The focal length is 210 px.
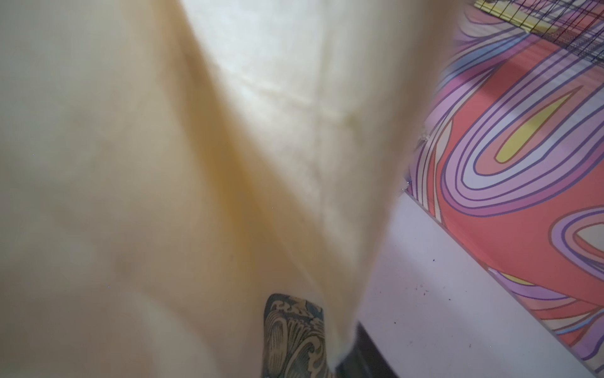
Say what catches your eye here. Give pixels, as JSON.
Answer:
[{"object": "cloth", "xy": [196, 163]}]

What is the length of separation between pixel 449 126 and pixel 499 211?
206 mm

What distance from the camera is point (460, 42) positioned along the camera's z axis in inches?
17.48

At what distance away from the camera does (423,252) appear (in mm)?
481

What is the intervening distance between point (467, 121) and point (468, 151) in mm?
61

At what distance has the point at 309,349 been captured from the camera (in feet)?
0.234

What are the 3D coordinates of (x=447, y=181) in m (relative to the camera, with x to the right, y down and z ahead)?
(0.395, -0.017, 0.536)

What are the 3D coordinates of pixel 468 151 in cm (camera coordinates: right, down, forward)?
(40.6, -7.9, 48.5)

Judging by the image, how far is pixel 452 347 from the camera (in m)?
0.373

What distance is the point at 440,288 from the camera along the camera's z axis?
435 mm

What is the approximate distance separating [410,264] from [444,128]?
31.5 centimetres

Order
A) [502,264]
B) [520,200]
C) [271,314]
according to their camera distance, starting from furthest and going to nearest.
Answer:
[502,264], [520,200], [271,314]

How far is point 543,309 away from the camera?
1.489 feet

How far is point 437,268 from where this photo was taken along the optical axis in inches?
18.22

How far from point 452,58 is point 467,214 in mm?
339

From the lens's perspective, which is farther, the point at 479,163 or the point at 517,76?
the point at 479,163

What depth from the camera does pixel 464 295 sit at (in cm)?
43.7

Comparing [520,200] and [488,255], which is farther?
[488,255]
